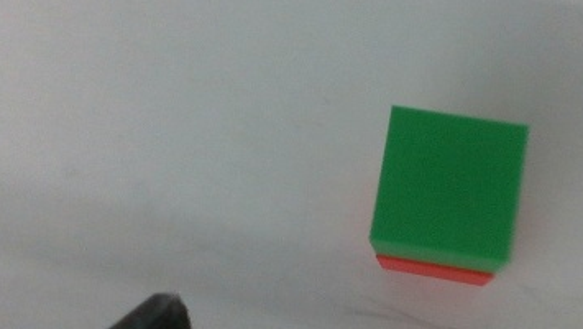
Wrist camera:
[request] Is the distance from the camera to point x=76, y=313 smaller than the distance from the camera to point x=437, y=249?
[1] No [2] Yes
[reply] 1
[request] How distant is point x=53, y=46 from point x=76, y=313?
[1] 145 millimeters [2] 76 millimeters
[reply] 1
[request] How far away from the viewer does point x=156, y=51 sit?
[1] 413 millimeters [2] 195 millimeters [3] 878 millimeters
[reply] 1
[request] Which of these is closer to the viewer: point x=53, y=46 or point x=478, y=257?
[1] point x=478, y=257 [2] point x=53, y=46
[reply] 1
[request] In terms of distance to the camera, which is greater: point x=18, y=140 or point x=406, y=168?
[1] point x=406, y=168 [2] point x=18, y=140
[reply] 2
